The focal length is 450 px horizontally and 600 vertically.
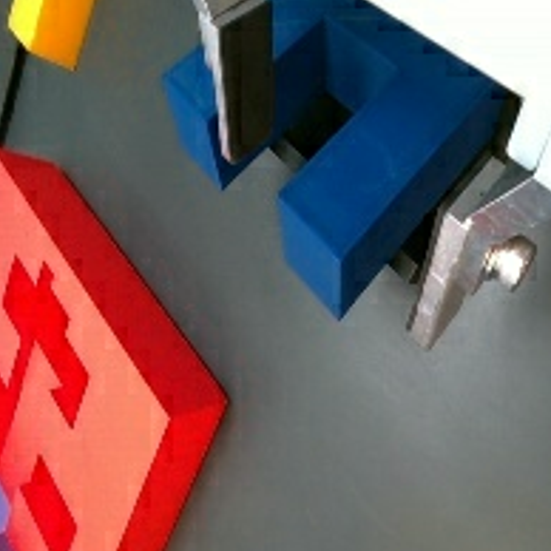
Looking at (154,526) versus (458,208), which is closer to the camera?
(458,208)

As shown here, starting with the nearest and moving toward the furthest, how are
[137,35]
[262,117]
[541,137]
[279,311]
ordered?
[541,137] → [262,117] → [279,311] → [137,35]

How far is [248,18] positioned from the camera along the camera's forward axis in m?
0.155

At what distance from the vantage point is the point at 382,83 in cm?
18.6

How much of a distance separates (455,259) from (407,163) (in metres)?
0.052

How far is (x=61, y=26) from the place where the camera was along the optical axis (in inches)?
14.16

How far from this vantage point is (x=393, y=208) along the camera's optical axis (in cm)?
15.3

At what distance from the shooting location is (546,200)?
94 millimetres

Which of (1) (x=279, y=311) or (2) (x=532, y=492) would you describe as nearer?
(2) (x=532, y=492)

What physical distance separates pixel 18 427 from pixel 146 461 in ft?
0.499

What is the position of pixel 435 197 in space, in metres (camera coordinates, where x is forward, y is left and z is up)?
(0.179, -0.066, 0.024)

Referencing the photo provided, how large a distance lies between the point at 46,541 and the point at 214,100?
262mm

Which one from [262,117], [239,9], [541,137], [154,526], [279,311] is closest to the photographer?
[541,137]

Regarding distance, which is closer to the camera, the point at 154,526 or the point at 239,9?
the point at 239,9

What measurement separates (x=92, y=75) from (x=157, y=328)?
0.581 ft

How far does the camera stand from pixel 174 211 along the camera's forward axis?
1.032ft

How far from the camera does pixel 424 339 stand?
132mm

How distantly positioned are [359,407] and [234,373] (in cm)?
8.5

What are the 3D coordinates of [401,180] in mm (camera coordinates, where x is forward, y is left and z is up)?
(153, -44, 25)

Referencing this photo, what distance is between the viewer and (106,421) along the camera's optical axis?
10.53 inches

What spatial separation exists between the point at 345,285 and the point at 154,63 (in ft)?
0.779

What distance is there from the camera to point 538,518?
0.187 metres

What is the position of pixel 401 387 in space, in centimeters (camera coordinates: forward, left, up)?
(22.3, -6.5, -4.3)
